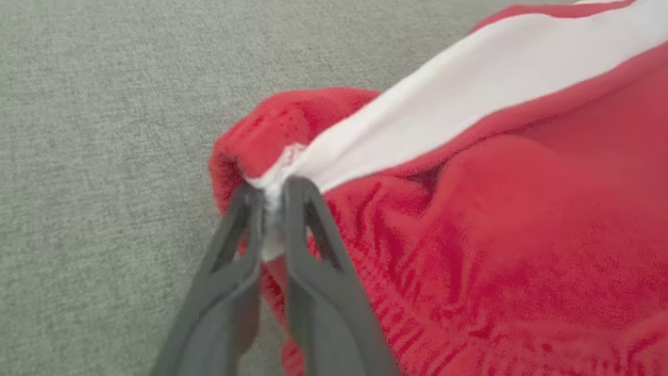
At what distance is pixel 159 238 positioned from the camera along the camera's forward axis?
0.137 m

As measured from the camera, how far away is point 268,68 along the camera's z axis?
0.203 m

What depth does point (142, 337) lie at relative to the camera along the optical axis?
117 mm

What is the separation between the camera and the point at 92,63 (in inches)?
7.16

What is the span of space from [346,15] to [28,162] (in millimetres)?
163

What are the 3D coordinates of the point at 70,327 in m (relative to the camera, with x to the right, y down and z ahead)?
(-0.062, 0.033, 0.115)

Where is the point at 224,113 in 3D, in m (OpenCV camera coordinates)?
(-0.038, -0.026, 0.177)

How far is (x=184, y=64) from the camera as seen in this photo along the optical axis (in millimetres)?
194

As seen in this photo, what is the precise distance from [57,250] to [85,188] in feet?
0.073

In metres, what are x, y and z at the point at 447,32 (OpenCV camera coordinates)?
(0.055, -0.076, 0.260)

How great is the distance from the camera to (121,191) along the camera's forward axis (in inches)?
5.68

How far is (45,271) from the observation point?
122mm

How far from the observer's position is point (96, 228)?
134mm

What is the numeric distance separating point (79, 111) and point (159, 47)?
0.162ft

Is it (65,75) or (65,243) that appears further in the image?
(65,75)

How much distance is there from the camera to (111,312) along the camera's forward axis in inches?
4.70

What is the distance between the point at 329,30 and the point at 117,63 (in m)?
0.097

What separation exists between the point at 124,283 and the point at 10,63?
10.7cm

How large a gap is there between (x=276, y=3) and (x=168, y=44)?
0.216 feet

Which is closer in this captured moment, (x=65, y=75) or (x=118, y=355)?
(x=118, y=355)
